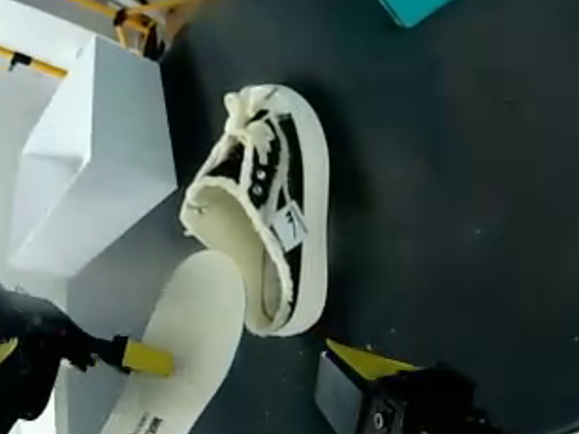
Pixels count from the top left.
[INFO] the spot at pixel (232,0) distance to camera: 23 inches
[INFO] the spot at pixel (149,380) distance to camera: 12 inches
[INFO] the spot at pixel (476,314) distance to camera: 11 inches
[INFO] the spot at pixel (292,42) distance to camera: 18 inches
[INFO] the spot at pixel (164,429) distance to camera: 11 inches
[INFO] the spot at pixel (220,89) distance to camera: 21 inches
